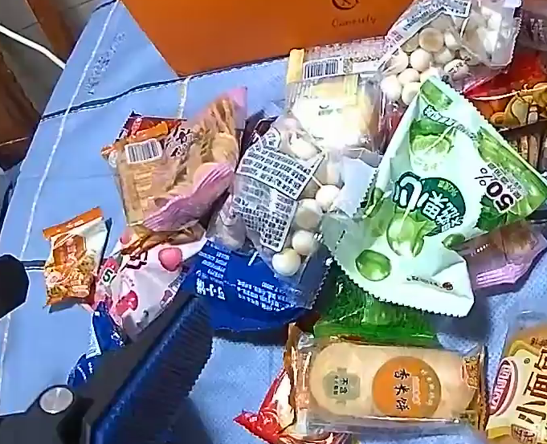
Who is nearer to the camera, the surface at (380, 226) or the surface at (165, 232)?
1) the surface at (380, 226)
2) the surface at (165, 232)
1) the surface at (380, 226)
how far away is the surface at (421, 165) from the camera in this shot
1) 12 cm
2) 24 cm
2) 24 cm
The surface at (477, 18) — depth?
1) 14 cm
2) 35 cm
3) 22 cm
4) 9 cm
3) 22 cm
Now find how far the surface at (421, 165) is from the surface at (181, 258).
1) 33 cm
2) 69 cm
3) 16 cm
3) 16 cm
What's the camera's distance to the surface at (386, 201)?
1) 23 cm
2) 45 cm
1) 23 cm
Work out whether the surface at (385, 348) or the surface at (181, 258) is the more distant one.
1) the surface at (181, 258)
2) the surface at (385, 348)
1) the surface at (181, 258)
